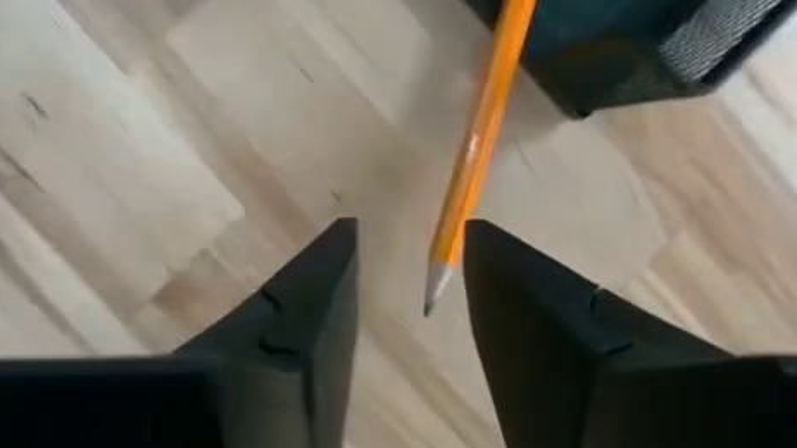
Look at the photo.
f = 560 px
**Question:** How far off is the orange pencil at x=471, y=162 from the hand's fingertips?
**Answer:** 1.5 in

